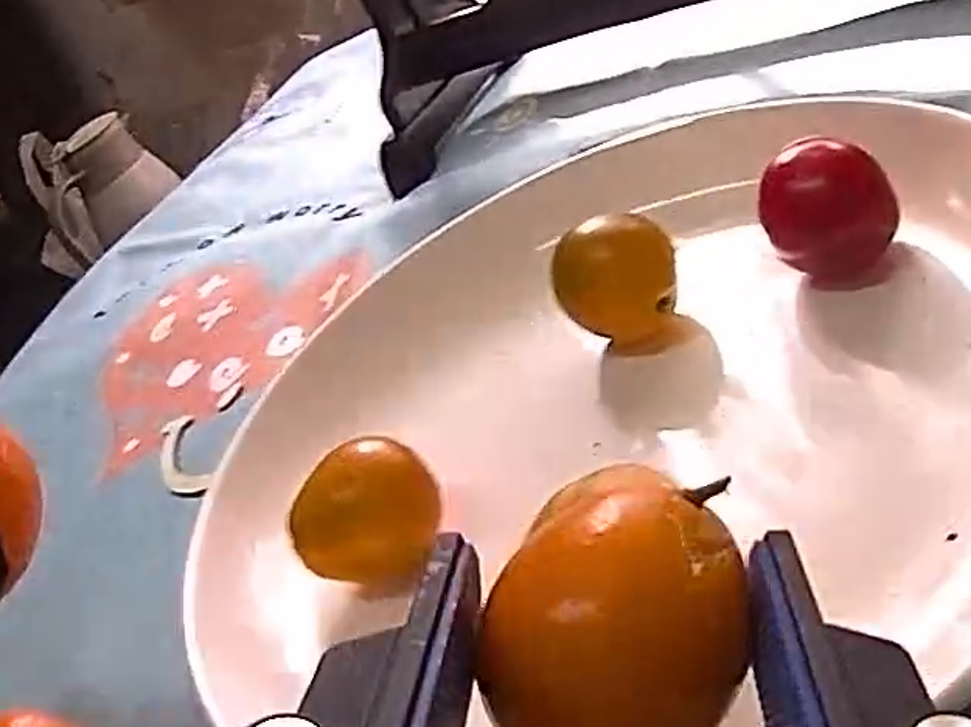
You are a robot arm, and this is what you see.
Does a 2.1 cm opening suffice to grasp the yellow fruit near (611, 277) across its width?
no
From this vantage point, how far off is the white plate, in centimeters?
21.3 cm
